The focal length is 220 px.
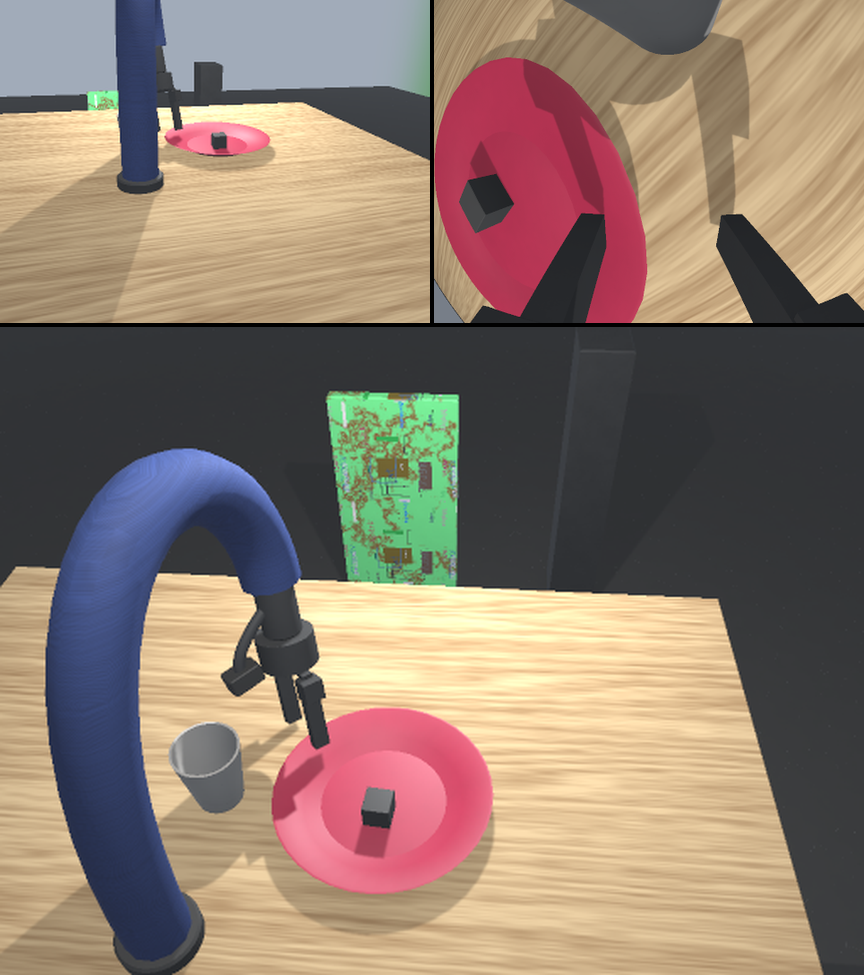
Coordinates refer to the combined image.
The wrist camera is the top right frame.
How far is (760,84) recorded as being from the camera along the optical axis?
111 mm

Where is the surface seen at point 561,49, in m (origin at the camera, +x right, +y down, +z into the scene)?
(-0.064, -0.081, 0.139)

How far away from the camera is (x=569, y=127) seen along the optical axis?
125 mm

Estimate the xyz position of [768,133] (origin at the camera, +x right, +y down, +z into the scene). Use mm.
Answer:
(68, -16, 113)

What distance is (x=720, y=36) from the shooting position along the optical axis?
113 millimetres

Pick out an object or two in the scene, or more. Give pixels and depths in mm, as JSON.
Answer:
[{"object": "plate", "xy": [542, 184], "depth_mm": 151}, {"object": "cube", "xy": [485, 202], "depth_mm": 138}]

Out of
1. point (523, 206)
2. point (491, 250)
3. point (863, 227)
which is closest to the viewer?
point (863, 227)

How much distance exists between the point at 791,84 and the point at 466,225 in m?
0.328

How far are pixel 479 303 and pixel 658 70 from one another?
0.416 metres

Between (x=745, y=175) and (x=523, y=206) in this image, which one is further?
(x=523, y=206)

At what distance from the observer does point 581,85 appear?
138 millimetres

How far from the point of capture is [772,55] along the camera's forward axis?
4.19 inches

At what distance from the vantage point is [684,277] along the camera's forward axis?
0.137m

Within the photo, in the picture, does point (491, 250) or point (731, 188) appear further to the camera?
point (491, 250)

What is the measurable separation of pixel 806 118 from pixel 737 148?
0.159 ft

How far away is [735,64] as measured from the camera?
0.113 meters

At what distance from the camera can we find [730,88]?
11.6 centimetres

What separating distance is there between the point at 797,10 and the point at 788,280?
0.151 metres
